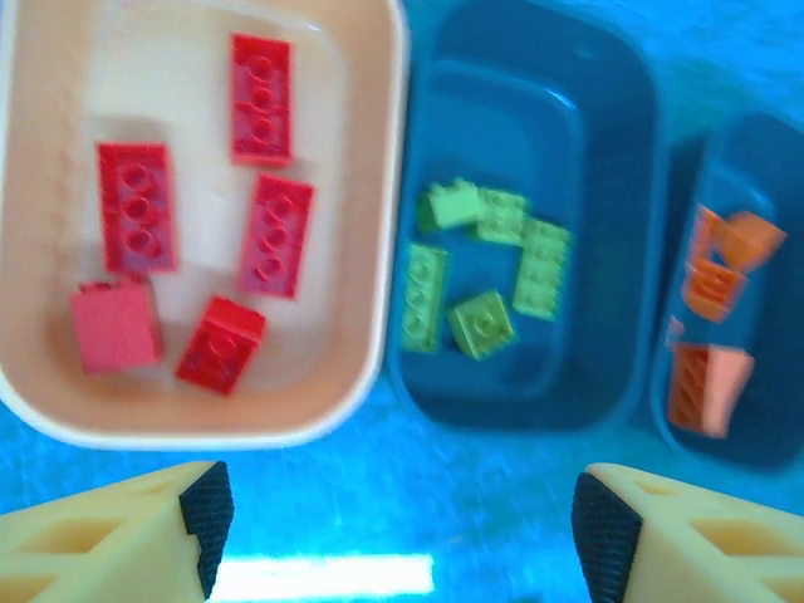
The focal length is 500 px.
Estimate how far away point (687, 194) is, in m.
0.314
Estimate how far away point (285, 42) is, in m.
0.258
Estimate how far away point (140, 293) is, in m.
0.231
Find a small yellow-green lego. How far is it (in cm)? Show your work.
Position in the image: (481, 325)
Edge pixels: (455, 337), (507, 315)
Span in the image = sqrt((507 - 455)**2 + (337 - 315)**2) = 56 px
Physical span ~ 3.6 cm
Distance from the camera = focal length * physical span / span in the image = 500 * 3.6 / 56 = 32.1 cm
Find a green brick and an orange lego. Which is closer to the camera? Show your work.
Green brick: pixel (454, 206), depth ~ 28.7 cm
Orange lego: pixel (749, 239), depth ~ 37.7 cm
Comparison: 28.7 < 37.7
Closer to the camera: green brick
